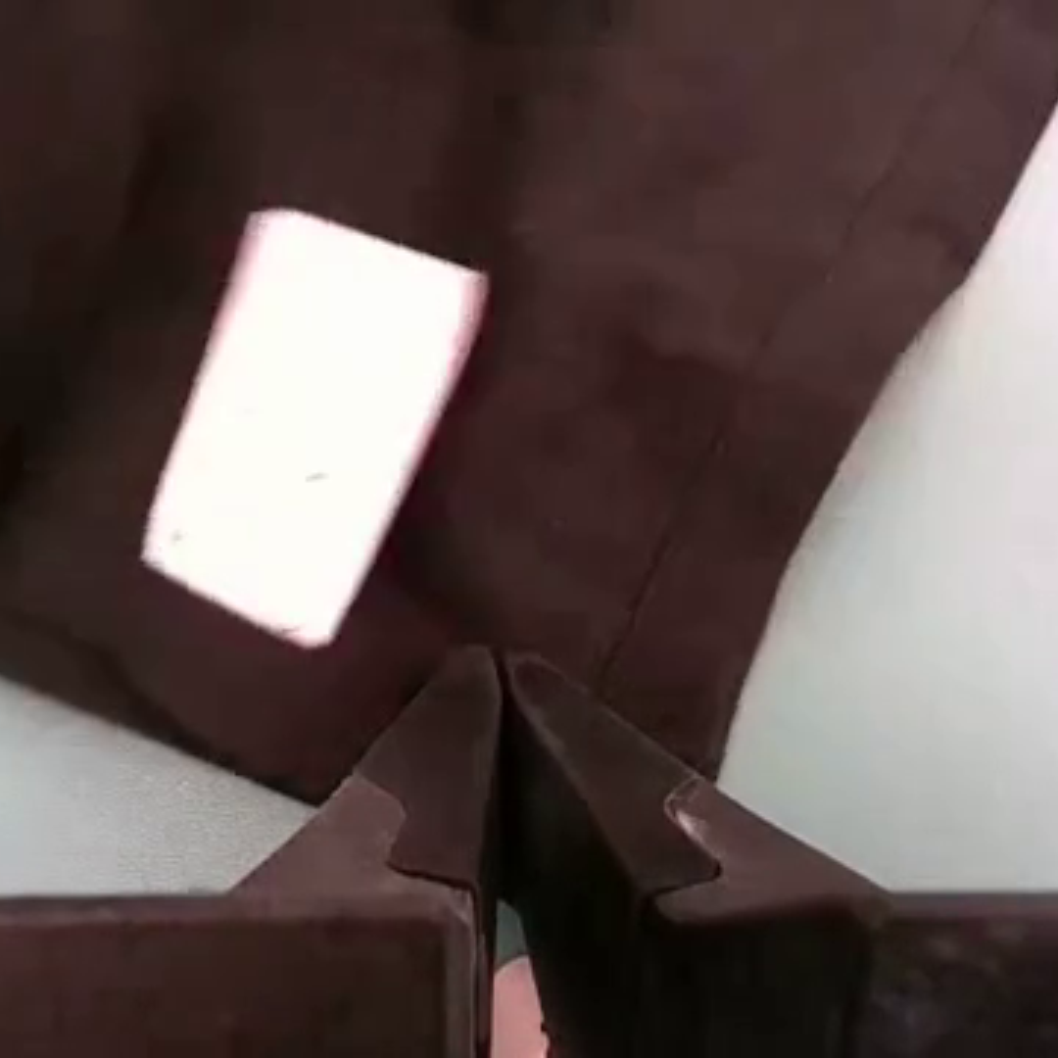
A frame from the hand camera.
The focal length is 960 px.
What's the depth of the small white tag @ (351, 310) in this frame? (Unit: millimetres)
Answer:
about 135 mm
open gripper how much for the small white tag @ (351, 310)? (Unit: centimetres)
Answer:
about 3.4 cm
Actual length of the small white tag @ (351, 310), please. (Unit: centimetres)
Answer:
about 5.7 cm
